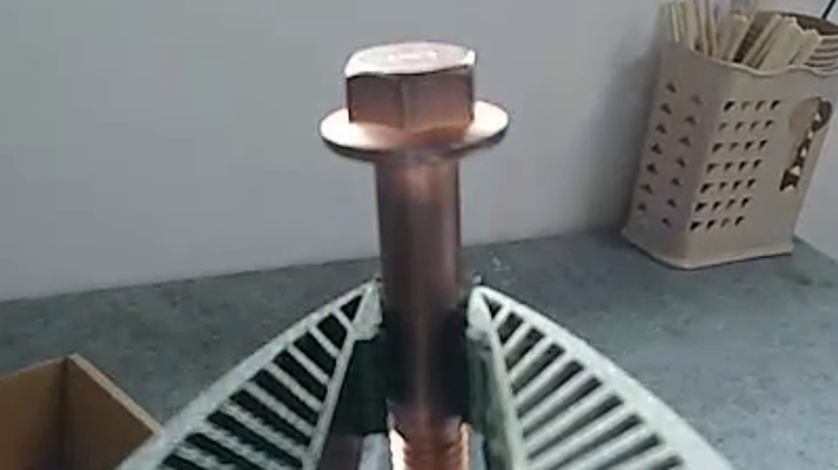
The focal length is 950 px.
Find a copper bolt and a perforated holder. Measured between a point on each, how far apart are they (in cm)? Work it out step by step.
Copper bolt: at (410, 118), depth ≈ 11.1 cm
Perforated holder: at (734, 139), depth ≈ 70.7 cm
Offset in the image plane ≈ 21.4 cm
Depth offset = 70.7 - 11.1 = 59.6 cm
Distance = √(offset in the image plane² + depth offset²) = √(21.4² + 59.6²) = 63.3 cm
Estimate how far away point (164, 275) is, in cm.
55.6
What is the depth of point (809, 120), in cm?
75.3
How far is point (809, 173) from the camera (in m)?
0.780
